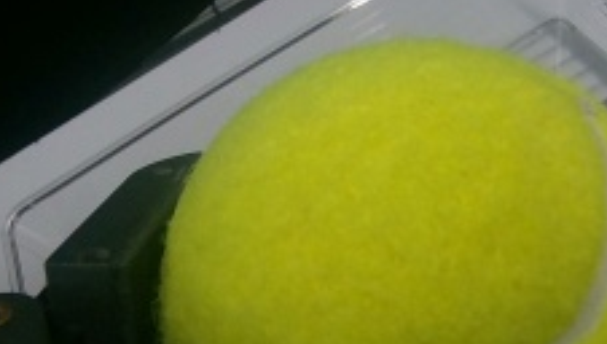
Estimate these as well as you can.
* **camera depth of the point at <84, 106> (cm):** 130.2
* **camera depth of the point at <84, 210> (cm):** 24.2
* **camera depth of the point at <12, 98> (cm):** 121.1
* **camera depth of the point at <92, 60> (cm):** 123.7
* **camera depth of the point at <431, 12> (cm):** 25.7
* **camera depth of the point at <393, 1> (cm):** 23.9
